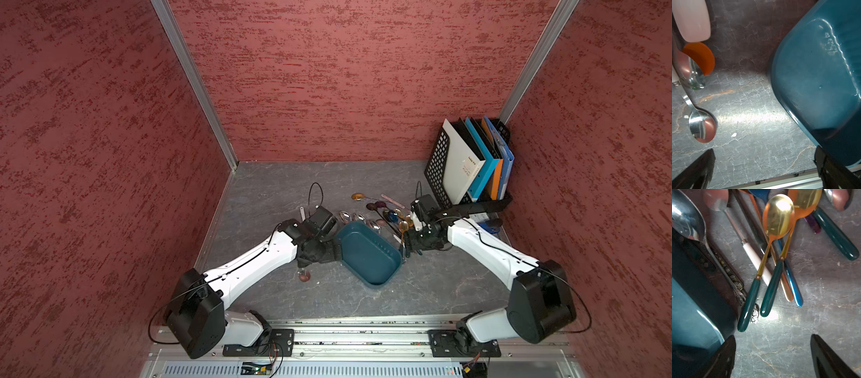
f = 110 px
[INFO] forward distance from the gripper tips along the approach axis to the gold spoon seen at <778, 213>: 0.087 metres.
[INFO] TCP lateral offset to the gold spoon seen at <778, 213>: Right: 0.005 metres.
